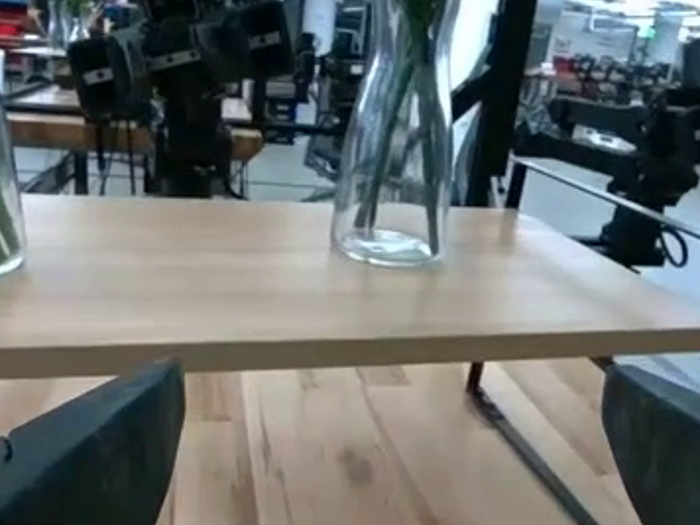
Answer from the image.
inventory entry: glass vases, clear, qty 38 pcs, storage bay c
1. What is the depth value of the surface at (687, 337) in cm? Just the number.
27.2
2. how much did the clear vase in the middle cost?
can't tell from a photo
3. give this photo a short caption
glass vases on a wooden surface in a robotics lab
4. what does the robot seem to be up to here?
it looks like it's reaching toward a raised wooden surface with stems in glass vases, maybe to arrange or pick up flowers.
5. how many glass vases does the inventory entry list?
38 pcs
